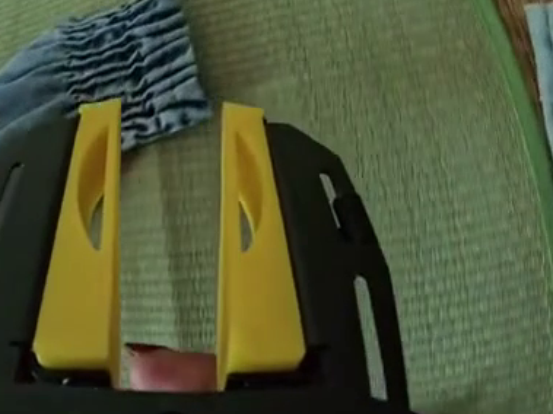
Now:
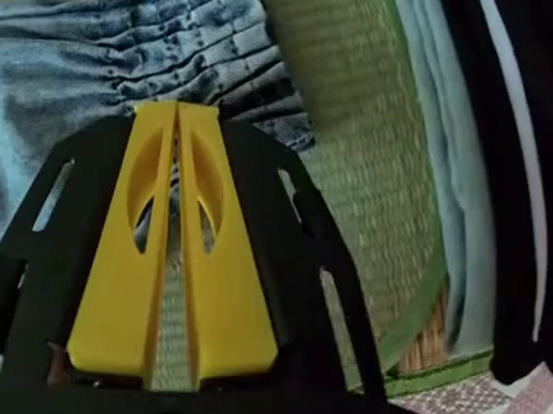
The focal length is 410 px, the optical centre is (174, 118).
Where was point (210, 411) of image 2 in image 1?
on the gripper
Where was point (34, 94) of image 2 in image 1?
out of view
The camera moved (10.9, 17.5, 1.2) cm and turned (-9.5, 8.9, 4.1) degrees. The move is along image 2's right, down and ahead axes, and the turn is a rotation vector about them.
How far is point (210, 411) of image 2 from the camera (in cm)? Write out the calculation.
In image 1: it moves with the camera, so can't triangulate
Depth ≈ 4.7 cm
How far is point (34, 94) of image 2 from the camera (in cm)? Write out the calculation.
In image 1: out of view, so can't triangulate
Depth ≈ 21.1 cm
